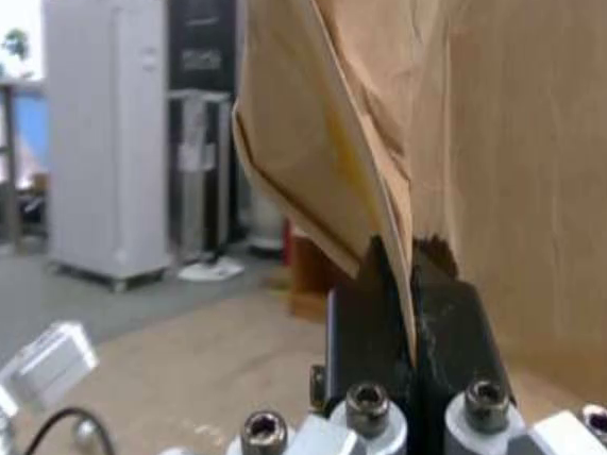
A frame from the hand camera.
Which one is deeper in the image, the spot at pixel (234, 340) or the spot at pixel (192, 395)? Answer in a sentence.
Ranking the spot at pixel (192, 395) and the spot at pixel (234, 340) by depth, the farther comes out as the spot at pixel (234, 340).
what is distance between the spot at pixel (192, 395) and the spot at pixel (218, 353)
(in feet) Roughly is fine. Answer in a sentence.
The estimated distance from the spot at pixel (218, 353) to the spot at pixel (192, 395) is 1 ft.
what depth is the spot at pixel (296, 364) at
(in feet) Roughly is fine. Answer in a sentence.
The distance from the camera to the spot at pixel (296, 364) is 6 ft.
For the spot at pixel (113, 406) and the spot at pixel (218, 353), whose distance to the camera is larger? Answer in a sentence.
Out of the spot at pixel (113, 406) and the spot at pixel (218, 353), the one further from the camera is the spot at pixel (218, 353).
